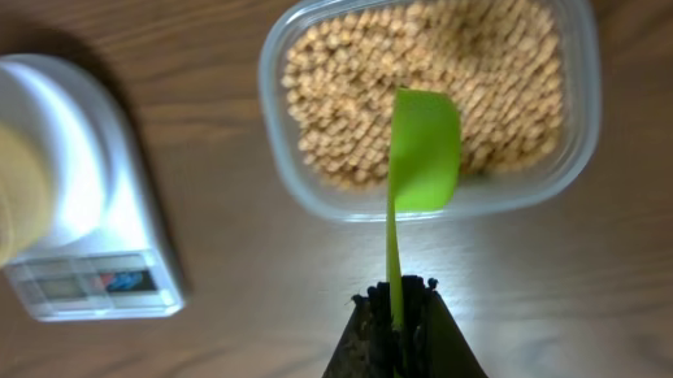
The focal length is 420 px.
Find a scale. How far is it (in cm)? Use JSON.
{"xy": [95, 272], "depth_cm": 34.9}
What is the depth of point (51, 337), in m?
0.41
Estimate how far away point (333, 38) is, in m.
0.22
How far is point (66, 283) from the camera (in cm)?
36.2
